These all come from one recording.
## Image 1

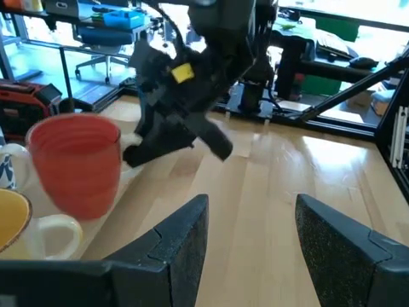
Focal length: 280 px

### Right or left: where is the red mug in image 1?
left

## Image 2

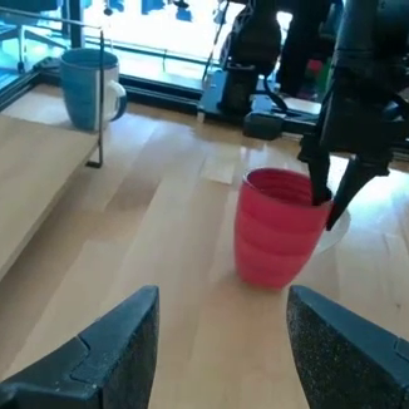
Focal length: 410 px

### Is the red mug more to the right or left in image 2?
right

